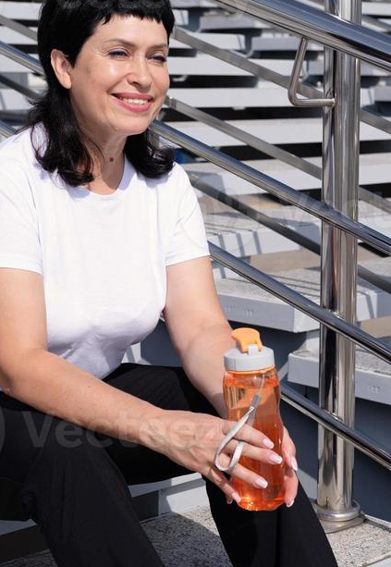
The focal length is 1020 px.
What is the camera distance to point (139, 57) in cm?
147

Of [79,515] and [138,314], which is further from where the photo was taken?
[138,314]

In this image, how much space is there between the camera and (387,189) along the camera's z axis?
134 inches

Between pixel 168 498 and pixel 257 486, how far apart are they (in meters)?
0.50

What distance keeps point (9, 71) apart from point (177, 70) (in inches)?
23.0

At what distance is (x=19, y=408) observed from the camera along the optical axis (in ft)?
4.52

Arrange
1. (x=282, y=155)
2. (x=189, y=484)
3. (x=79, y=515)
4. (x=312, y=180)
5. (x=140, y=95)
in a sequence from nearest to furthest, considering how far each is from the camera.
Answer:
1. (x=79, y=515)
2. (x=140, y=95)
3. (x=189, y=484)
4. (x=282, y=155)
5. (x=312, y=180)

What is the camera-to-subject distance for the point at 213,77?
3873mm

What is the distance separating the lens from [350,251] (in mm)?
1602

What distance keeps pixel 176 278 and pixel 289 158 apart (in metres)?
0.57

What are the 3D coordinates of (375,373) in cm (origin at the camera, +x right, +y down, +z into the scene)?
(34, 17, 198)

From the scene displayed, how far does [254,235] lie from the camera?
8.23 ft

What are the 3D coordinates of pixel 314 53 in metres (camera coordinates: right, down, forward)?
(0.49, -0.95, 4.21)

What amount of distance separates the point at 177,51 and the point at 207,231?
1.68 meters

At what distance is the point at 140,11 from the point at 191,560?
820 mm

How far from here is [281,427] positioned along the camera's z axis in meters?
1.28

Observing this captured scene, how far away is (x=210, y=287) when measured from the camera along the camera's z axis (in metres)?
1.65

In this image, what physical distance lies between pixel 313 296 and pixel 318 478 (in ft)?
2.11

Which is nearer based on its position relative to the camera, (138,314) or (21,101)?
(138,314)

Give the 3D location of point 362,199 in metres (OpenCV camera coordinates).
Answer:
(0.34, -0.17, 2.08)

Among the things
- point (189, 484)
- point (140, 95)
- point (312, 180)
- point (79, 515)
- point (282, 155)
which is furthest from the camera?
point (312, 180)

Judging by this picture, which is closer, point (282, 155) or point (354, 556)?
point (354, 556)

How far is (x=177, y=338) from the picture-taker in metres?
1.60
